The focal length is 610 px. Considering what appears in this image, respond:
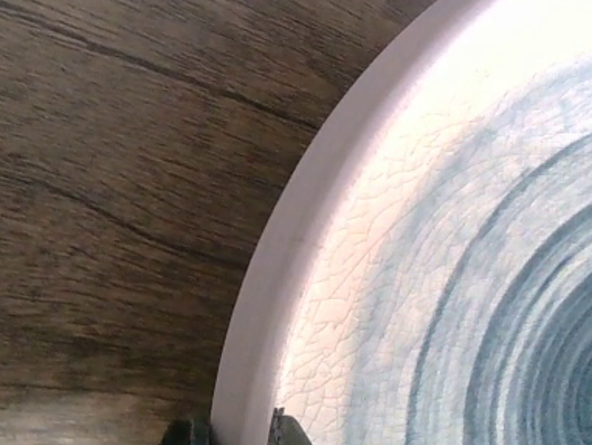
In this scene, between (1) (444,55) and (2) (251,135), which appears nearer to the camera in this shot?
(1) (444,55)

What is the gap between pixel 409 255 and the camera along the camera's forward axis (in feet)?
0.334

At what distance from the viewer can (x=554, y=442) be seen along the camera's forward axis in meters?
0.125

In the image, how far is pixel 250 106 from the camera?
0.361 ft

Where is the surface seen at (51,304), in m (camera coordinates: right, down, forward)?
(-0.038, 0.013, 0.092)

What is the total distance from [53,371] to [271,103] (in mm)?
61

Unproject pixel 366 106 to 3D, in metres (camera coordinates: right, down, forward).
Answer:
(0.009, -0.016, 0.085)

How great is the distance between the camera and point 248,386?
8.0cm

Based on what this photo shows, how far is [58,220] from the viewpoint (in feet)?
0.296

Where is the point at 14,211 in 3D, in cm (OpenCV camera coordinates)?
(-4.2, -0.2, 8.6)

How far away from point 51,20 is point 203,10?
0.026m

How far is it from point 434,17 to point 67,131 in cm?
5.7

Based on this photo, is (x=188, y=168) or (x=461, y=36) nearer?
(x=461, y=36)

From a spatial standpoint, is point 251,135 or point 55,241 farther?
point 251,135

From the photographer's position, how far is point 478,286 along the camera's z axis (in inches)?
4.34

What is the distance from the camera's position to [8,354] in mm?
88

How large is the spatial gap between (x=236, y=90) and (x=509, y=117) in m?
0.047

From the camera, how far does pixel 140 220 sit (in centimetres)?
9.9

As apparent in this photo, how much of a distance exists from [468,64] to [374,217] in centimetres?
2.8

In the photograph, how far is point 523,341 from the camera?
117mm
